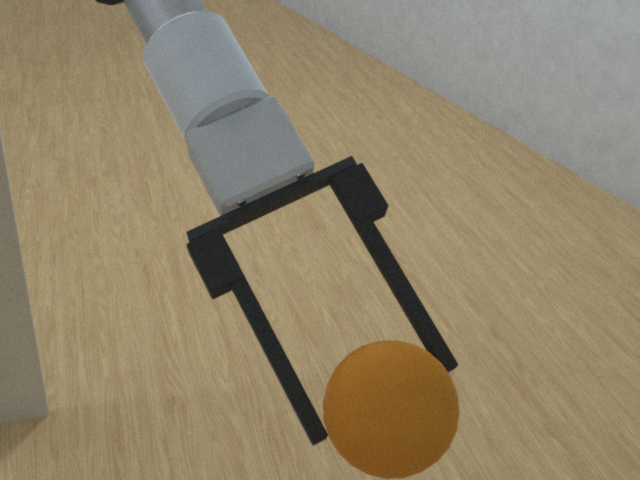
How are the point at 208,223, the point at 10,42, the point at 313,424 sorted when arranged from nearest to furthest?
1. the point at 313,424
2. the point at 208,223
3. the point at 10,42

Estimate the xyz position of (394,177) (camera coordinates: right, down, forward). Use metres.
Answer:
(0.280, -0.235, 3.004)

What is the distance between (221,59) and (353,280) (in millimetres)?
1980

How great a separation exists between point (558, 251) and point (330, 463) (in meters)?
1.206

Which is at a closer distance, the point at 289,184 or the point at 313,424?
the point at 313,424

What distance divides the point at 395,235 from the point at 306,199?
0.375m

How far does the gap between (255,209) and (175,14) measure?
12.1 cm

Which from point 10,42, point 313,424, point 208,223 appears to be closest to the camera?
point 313,424

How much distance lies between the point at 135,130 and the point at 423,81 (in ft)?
4.720

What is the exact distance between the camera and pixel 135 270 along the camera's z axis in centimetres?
238.5

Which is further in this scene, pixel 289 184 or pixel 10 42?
pixel 10 42

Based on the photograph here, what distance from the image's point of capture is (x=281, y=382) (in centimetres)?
38.7

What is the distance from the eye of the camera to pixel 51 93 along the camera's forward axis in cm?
359.2

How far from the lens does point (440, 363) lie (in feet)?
1.247

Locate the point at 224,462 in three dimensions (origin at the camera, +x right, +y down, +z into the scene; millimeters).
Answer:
(-209, 486, 1747)

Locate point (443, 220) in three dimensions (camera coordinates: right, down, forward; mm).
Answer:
(422, -67, 2733)

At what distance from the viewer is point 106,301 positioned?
2243 mm

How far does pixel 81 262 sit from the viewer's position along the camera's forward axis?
240.9 cm

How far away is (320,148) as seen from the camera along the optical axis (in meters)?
3.203

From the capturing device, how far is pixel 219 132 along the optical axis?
1.384 ft

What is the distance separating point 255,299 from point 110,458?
1477mm

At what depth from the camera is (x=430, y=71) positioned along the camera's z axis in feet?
12.541

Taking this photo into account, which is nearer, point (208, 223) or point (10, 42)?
point (208, 223)
